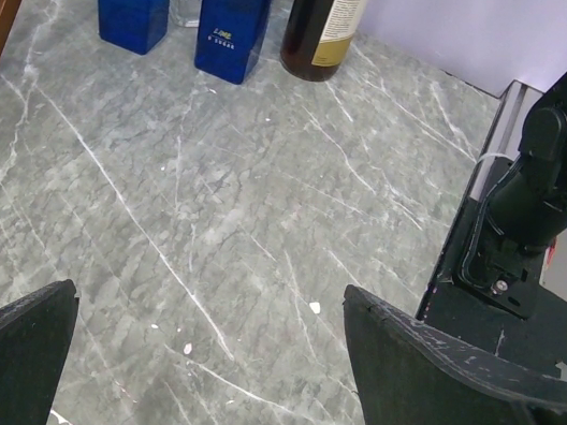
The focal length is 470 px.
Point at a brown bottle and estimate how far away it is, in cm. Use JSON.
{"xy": [331, 0], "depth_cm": 46.2}
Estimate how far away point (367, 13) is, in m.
0.67
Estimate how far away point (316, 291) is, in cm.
37.3
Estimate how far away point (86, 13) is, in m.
0.54
